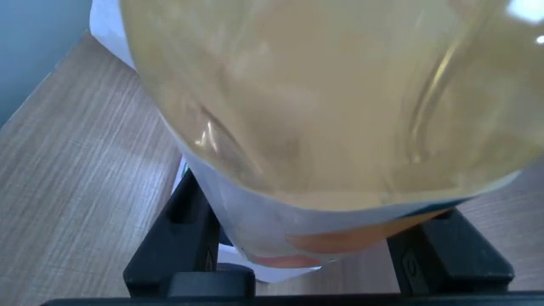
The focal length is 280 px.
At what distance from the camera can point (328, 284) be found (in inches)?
9.05
